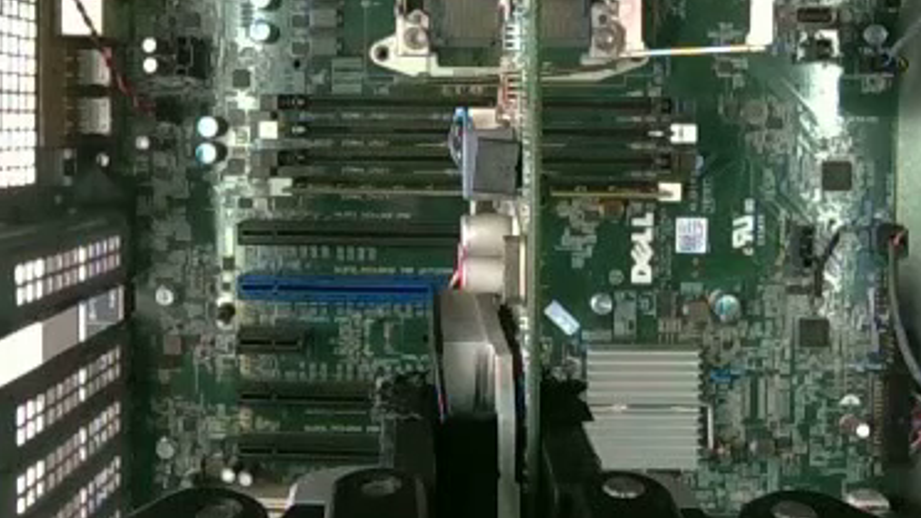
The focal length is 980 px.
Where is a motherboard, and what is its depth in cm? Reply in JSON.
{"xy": [303, 48], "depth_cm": 36.7}
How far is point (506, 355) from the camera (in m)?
0.14
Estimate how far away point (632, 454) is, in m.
0.36
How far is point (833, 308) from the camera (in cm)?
35.7
